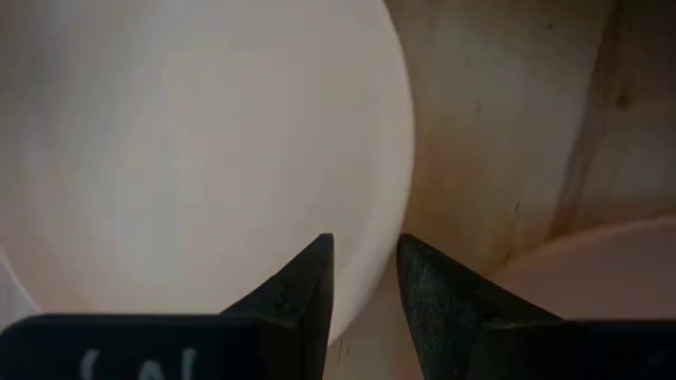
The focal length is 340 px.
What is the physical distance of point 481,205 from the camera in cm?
11.1

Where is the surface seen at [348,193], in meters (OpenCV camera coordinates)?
(0.003, 0.000, 0.122)

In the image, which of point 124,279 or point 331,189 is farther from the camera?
point 124,279

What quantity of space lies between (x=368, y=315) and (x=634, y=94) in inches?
4.26

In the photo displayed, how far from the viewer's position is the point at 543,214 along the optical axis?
0.106 m

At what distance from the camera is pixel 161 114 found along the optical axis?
0.465 feet

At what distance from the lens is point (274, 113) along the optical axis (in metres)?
0.128

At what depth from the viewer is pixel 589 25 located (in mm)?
99

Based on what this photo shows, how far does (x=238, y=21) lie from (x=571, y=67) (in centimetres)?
11.4

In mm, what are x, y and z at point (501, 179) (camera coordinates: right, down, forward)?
(51, -4, 109)

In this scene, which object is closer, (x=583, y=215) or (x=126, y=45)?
(x=583, y=215)

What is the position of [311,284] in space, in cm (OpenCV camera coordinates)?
(-0.6, 1.9, 7.1)

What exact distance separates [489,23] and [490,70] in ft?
0.047

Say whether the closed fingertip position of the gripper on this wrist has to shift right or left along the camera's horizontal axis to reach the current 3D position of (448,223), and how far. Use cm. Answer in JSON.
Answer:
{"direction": "right", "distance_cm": 2.6}

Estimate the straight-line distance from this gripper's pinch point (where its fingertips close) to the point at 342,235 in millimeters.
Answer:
17

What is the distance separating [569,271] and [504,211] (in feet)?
0.088

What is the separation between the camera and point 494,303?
0.206ft

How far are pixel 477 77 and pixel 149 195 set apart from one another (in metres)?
0.136

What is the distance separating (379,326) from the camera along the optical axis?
124 mm

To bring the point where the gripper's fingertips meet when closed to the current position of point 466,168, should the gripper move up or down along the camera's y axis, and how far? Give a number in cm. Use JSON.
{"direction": "up", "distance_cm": 2.7}

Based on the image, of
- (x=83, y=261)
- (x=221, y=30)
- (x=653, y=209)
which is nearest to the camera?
(x=653, y=209)

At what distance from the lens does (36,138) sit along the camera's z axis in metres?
0.152

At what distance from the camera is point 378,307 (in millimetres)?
124

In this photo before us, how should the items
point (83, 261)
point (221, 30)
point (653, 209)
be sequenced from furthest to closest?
point (83, 261), point (221, 30), point (653, 209)

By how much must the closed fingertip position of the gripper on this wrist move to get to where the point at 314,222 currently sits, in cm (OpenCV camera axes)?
(-2.0, -0.8, 1.7)

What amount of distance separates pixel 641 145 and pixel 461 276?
0.074 meters

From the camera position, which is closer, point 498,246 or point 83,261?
point 498,246
